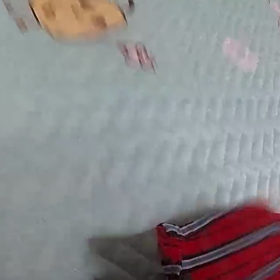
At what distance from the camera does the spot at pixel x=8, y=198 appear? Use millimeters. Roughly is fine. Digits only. 187
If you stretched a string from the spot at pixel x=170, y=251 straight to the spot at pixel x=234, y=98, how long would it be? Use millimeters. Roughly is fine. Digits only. 202
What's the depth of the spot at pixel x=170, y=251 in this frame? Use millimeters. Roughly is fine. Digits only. 206
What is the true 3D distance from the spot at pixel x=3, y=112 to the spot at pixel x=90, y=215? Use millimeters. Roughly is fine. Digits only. 90
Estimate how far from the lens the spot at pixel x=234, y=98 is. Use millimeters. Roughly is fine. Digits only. 350
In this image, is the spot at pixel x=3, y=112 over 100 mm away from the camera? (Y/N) Y.
